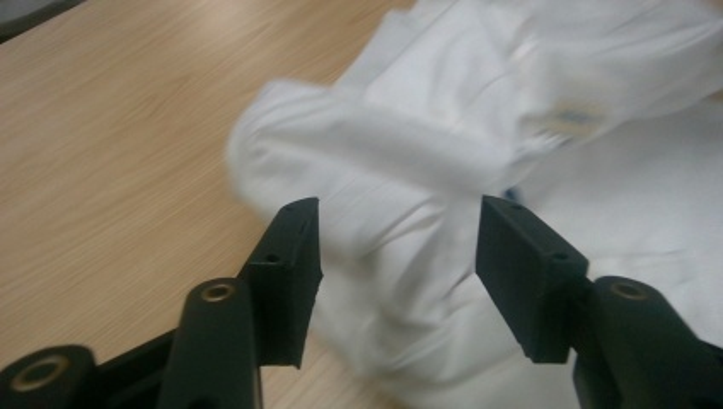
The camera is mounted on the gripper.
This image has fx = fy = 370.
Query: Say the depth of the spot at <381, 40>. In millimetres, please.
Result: The depth is 246 millimetres.
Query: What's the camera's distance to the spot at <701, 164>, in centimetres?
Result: Around 16.6 centimetres.
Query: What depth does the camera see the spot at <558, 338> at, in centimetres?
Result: Around 7.0 centimetres.
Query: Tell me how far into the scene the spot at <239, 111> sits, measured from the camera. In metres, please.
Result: Roughly 0.229 metres from the viewpoint.
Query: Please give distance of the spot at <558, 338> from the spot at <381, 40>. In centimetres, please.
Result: About 22.3 centimetres apart.
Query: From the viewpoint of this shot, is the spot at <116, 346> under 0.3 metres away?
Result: yes
